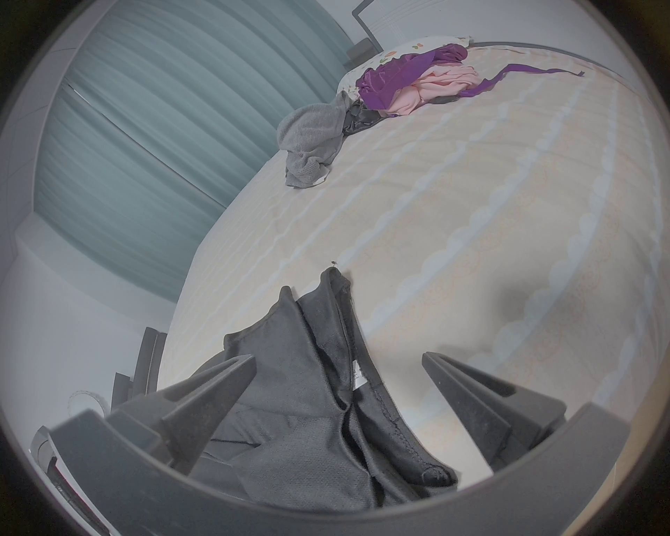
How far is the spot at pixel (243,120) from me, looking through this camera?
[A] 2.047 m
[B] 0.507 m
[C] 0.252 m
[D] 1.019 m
D
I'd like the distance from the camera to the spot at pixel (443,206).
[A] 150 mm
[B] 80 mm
A
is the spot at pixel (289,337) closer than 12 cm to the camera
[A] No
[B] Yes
A
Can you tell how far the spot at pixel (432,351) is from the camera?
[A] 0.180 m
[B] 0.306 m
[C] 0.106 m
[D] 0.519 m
C
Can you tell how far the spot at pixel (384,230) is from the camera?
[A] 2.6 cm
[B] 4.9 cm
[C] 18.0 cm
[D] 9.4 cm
C
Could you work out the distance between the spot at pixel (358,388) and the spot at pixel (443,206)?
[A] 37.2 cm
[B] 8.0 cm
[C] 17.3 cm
C
